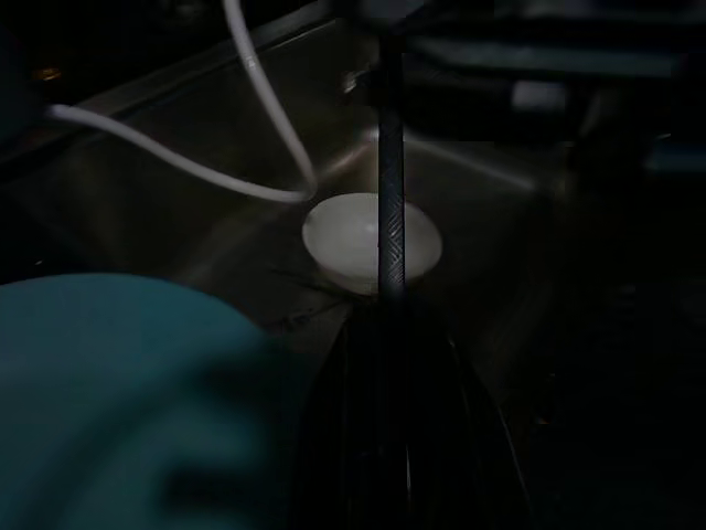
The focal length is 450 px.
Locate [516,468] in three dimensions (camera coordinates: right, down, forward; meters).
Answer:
(0.024, 0.031, 0.066)

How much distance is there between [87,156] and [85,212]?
0.04 m

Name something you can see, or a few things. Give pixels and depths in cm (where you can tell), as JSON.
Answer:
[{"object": "white bowl", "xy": [372, 244]}, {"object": "rod", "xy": [392, 188], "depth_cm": 10.0}]

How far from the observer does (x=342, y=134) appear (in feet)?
2.03

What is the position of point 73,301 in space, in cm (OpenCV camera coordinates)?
(-11.0, 1.6, 17.6)

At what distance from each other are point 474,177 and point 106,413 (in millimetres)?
550

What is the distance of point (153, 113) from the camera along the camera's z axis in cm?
39.7

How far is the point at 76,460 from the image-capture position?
147 mm

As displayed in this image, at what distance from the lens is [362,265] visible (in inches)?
20.36

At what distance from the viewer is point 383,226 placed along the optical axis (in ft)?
0.33

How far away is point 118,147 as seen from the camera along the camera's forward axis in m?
0.37

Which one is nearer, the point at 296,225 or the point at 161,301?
the point at 161,301

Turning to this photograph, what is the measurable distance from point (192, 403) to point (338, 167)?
49.3 centimetres

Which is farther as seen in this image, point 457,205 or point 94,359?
point 457,205

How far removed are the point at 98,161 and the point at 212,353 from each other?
0.27 metres

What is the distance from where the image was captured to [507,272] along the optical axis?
50.9 cm

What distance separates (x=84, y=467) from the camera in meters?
0.15

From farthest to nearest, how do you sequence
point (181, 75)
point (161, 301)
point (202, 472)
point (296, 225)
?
point (296, 225) > point (181, 75) > point (161, 301) > point (202, 472)
